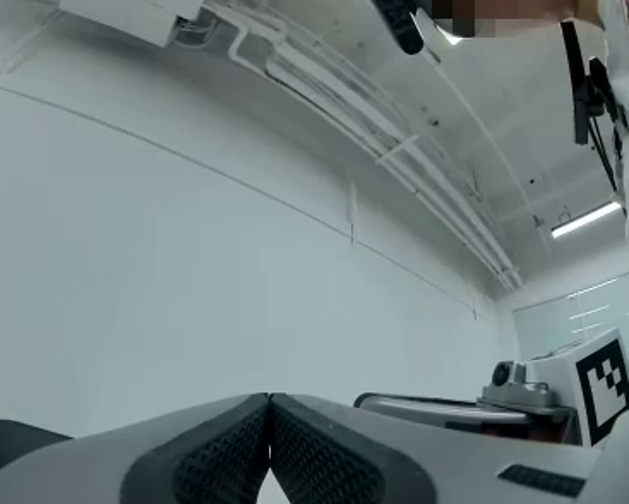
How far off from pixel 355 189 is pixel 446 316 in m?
1.630

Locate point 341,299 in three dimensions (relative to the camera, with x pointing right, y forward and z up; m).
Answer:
(0.182, 1.677, -0.304)

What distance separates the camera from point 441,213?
2.598m

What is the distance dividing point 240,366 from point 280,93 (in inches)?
92.53

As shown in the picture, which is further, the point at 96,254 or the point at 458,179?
the point at 458,179

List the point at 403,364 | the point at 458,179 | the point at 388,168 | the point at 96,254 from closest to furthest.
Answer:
the point at 96,254 → the point at 403,364 → the point at 388,168 → the point at 458,179

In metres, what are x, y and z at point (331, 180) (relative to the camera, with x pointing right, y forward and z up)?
(0.150, 2.149, 0.592)

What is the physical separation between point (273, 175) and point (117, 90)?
3.816 ft

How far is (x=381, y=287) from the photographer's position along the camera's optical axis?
202.0 cm

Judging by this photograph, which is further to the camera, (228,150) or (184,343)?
(228,150)

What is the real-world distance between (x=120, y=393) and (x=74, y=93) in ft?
5.378

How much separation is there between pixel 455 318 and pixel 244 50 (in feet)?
10.399

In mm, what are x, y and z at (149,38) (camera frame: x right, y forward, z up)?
(-1015, 1237, 1462)

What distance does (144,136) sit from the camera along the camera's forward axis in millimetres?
1193

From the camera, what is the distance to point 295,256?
156.1 cm

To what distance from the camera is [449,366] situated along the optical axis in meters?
2.346

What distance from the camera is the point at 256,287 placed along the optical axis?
1.301 meters

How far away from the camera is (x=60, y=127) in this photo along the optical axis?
2.894ft

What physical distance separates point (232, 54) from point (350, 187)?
4.604 feet

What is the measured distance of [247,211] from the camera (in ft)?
4.781

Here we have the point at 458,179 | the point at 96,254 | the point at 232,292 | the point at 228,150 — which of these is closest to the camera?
the point at 96,254

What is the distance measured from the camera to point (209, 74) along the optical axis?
1756 mm

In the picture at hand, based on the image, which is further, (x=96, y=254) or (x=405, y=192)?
(x=405, y=192)
